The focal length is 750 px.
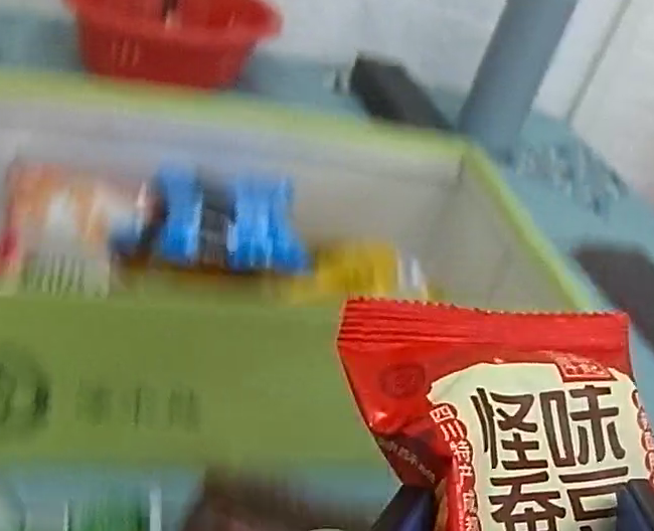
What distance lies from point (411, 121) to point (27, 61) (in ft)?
1.06

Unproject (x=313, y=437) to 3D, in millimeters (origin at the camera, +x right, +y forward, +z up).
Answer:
(-7, 290, -67)

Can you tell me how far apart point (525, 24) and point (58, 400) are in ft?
1.68

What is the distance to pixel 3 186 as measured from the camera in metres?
0.36

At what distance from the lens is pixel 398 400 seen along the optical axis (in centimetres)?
13.7

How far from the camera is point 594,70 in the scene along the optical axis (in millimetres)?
804

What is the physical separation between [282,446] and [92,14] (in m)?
0.38

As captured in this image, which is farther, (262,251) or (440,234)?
(440,234)

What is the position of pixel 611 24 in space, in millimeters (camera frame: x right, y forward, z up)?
(305, 770, 278)

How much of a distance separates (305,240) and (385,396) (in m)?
0.29

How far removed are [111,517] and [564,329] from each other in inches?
7.04

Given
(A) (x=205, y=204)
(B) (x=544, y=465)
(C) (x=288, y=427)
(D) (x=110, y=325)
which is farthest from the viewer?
(A) (x=205, y=204)

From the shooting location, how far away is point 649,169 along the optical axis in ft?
2.97

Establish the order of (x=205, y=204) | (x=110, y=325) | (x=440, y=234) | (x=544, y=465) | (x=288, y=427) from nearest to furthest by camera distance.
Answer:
(x=544, y=465)
(x=110, y=325)
(x=288, y=427)
(x=205, y=204)
(x=440, y=234)

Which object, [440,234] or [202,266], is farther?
[440,234]

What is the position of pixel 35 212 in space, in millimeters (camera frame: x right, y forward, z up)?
(-128, 309, 24)

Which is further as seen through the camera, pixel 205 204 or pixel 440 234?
pixel 440 234

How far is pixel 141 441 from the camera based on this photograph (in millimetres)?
274

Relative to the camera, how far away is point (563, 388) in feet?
0.45

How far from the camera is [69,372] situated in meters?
0.25

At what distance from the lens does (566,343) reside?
14.3 centimetres

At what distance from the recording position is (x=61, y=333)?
237mm

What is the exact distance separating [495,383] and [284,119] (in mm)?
271
